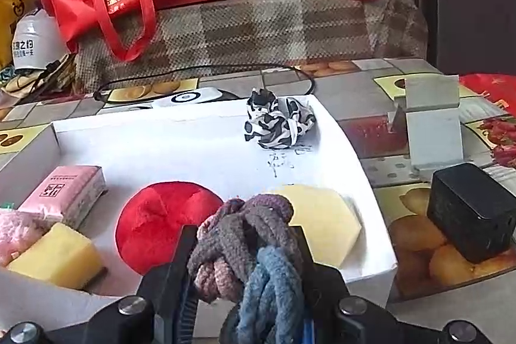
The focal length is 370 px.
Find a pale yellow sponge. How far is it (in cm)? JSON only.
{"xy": [327, 220], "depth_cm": 21.2}
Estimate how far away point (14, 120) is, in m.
0.555
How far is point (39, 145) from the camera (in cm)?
34.9
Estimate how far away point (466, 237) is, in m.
0.194
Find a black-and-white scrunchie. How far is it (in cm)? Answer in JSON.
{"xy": [277, 126], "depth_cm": 32.8}
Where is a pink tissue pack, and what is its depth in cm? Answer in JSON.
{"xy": [68, 193], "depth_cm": 25.9}
